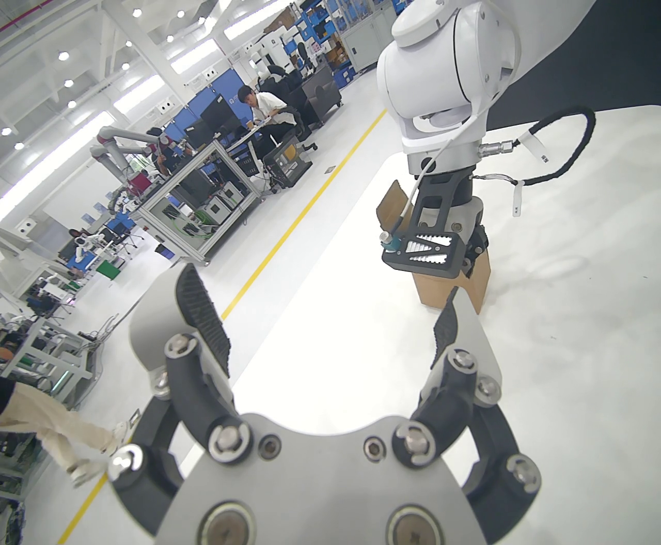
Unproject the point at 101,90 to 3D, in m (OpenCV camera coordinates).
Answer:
(-5.150, -4.340, 5.230)

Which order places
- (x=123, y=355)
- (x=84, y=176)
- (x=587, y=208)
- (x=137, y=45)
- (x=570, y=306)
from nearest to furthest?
(x=570, y=306) < (x=587, y=208) < (x=123, y=355) < (x=137, y=45) < (x=84, y=176)

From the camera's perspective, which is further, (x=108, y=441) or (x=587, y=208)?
(x=108, y=441)

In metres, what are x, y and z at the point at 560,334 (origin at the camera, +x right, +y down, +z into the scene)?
(0.274, 0.067, 0.268)

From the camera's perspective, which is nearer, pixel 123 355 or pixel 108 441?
pixel 108 441

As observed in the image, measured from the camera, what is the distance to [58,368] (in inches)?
101.60

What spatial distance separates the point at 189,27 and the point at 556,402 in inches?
355.81

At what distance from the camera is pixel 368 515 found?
0.158ft

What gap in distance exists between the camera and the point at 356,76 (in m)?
5.408

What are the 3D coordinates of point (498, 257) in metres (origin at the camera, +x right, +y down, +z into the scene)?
(0.270, -0.028, 0.371)

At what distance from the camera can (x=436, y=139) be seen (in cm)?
23.5

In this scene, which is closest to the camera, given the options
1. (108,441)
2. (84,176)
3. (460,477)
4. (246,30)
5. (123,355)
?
(460,477)

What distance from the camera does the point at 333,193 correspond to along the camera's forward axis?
2.353m

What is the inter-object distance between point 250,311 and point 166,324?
187.3 centimetres

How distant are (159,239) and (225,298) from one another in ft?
4.926

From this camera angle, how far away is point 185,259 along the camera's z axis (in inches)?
139.28

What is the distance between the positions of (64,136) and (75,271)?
3.249 metres

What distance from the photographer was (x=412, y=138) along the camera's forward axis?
259 millimetres

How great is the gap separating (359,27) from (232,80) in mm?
3512

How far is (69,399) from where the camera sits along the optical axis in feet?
8.910

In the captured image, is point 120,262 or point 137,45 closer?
point 137,45

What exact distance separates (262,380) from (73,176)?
7819 mm

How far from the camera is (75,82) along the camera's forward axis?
16.374ft
